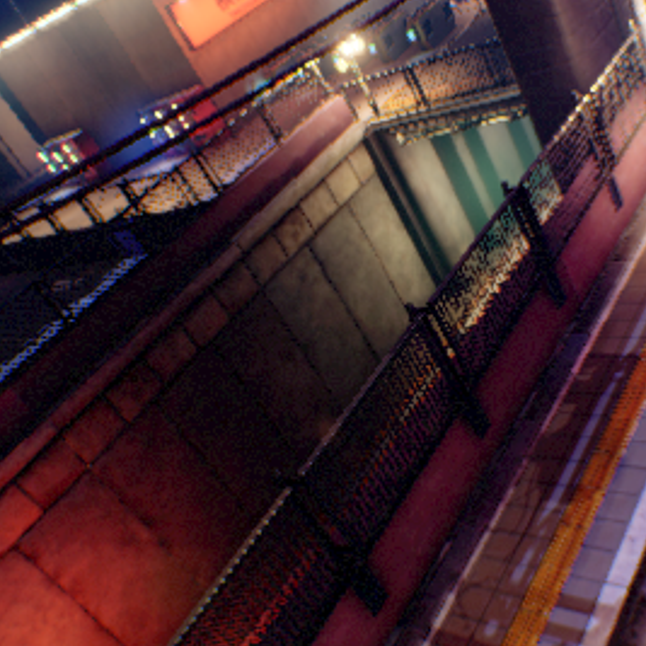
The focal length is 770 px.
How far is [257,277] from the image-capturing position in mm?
19965

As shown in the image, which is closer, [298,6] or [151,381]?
[151,381]

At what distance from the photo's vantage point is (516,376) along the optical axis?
9.20 meters

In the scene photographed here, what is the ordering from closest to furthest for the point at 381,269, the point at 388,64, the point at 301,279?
the point at 301,279 → the point at 381,269 → the point at 388,64

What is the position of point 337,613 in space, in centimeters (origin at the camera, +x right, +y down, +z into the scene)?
(17, 268, 710)

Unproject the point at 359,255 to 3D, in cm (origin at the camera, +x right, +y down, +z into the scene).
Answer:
(118, -194, 2253)

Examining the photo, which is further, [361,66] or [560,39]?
[361,66]

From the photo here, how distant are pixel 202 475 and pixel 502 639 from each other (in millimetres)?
12665

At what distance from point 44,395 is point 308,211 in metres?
8.33

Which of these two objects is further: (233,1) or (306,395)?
(233,1)

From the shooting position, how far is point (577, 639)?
21.3 feet

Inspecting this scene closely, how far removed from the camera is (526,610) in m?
6.99

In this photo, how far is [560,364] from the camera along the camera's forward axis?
9.54 meters

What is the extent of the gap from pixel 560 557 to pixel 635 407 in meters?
2.08

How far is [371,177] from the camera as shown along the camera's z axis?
22923 millimetres

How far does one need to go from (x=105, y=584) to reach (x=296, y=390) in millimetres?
6594

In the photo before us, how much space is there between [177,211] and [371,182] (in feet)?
18.9

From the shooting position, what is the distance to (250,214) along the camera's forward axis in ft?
66.0

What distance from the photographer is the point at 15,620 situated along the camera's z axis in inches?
624

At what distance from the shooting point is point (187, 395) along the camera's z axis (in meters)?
18.5

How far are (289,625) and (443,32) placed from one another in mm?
23352

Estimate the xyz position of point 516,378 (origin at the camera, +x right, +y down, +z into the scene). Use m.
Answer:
(2.40, 0.68, 9.19)

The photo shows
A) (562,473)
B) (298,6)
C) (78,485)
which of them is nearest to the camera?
(562,473)
